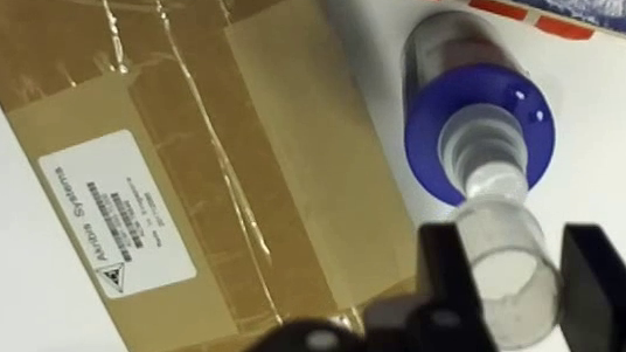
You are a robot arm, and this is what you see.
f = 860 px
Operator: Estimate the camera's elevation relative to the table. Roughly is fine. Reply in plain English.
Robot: It's 41 centimetres up.
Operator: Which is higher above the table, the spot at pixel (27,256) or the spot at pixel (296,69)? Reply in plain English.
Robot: The spot at pixel (296,69) is higher.
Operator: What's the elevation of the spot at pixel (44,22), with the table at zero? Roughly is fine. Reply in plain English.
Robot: It's 6 centimetres up.
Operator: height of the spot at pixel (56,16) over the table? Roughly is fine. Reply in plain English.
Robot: It's 6 centimetres up.
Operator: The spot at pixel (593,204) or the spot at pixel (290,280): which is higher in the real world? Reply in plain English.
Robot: It's the spot at pixel (290,280).
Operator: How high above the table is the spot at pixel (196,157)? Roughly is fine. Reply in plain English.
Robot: Its height is 6 centimetres.
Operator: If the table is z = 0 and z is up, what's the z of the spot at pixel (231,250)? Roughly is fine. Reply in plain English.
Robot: It's 6 centimetres up.
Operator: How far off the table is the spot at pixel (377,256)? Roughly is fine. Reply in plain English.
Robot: It's 6 centimetres up.
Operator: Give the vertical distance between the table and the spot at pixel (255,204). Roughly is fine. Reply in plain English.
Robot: It's 6 centimetres up.
